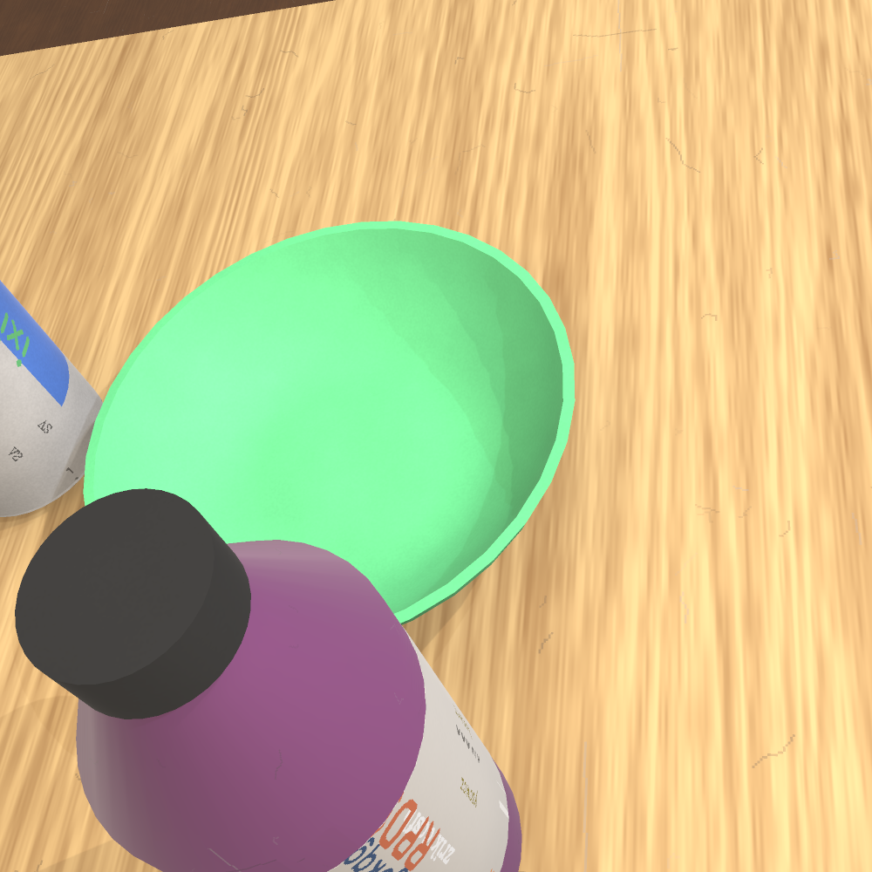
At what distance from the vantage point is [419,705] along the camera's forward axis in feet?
0.634

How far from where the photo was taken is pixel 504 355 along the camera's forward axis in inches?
12.79

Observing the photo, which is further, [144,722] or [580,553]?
[580,553]

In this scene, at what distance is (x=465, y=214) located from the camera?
0.380 m

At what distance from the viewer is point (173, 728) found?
164 mm

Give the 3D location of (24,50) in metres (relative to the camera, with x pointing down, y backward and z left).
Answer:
(-0.659, -1.950, 0.702)

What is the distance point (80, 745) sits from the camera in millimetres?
185

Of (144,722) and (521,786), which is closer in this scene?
(144,722)

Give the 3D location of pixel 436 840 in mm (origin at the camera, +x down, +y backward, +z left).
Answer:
(74, -208, 0)

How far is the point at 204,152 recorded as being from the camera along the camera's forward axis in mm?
435

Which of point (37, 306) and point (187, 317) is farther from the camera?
point (37, 306)

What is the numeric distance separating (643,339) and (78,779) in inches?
7.76

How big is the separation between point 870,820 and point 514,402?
13.7cm

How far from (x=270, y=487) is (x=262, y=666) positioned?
6.61 inches

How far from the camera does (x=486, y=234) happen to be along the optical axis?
372 millimetres

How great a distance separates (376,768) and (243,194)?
0.282 m

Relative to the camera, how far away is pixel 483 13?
43.7 centimetres
